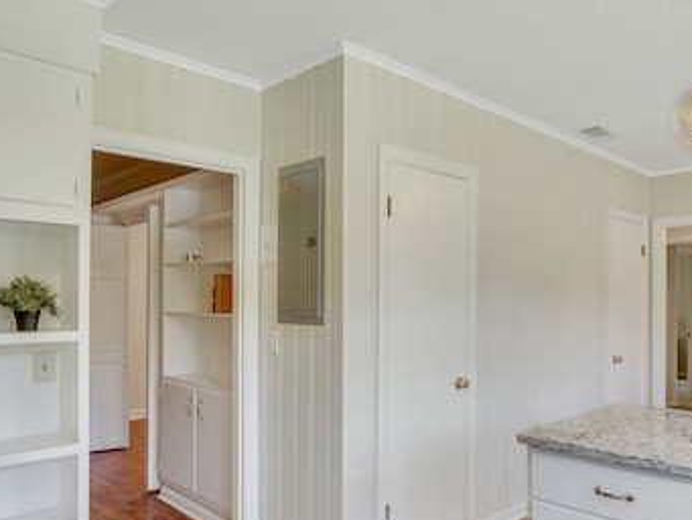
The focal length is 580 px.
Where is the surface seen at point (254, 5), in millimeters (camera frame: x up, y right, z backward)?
(989, -340, -2410)

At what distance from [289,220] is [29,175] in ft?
3.63

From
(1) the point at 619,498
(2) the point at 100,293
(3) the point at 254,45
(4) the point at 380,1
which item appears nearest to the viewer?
(1) the point at 619,498

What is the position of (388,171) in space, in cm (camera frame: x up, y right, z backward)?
(42, 22, -283)

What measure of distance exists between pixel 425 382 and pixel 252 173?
142cm

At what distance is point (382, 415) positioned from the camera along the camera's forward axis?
2.72 meters

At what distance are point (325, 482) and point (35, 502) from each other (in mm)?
1171

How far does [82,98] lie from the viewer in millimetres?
2386

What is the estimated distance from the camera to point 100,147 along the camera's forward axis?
107 inches

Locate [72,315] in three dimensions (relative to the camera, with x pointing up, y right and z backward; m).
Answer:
(-0.22, -1.04, -2.37)

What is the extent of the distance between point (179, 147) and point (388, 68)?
42.0 inches

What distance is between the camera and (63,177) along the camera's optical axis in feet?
7.62

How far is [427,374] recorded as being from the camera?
2930 mm

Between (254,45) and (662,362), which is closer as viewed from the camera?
(254,45)

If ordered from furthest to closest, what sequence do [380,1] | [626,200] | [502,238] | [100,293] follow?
[100,293] > [626,200] > [502,238] > [380,1]

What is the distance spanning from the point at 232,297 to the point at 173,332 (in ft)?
3.04

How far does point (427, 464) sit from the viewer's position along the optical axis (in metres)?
2.90

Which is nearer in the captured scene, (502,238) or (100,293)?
(502,238)

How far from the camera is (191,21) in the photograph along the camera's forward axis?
8.43 ft

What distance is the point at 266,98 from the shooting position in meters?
3.20

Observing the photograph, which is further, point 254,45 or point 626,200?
point 626,200

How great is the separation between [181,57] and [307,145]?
0.71m

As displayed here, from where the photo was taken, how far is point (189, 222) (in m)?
4.01
